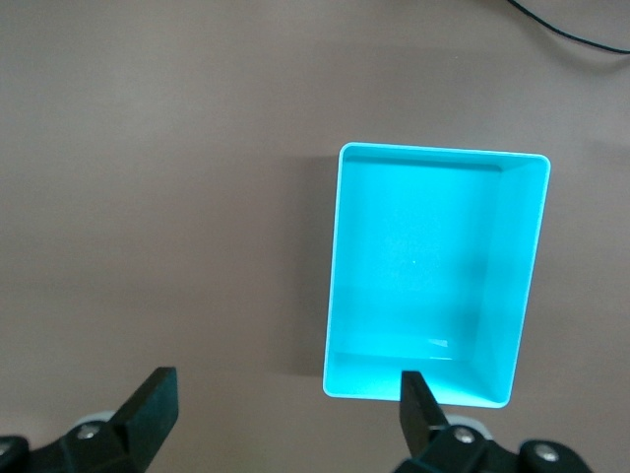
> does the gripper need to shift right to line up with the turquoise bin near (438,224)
Yes
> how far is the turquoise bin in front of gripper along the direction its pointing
38.7 centimeters
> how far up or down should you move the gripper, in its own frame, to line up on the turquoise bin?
Up 3.5 centimeters
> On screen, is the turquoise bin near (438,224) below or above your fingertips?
Above
